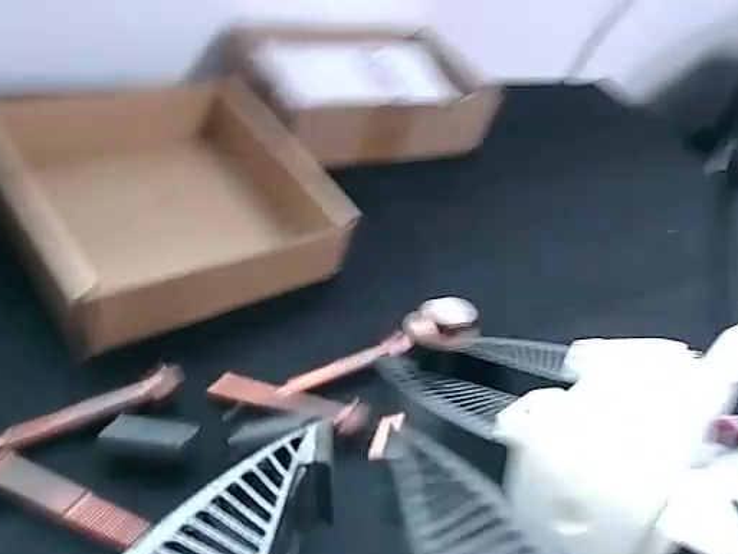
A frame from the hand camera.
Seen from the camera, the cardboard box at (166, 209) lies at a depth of 376 millimeters.
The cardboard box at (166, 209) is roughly 167 millimeters across.
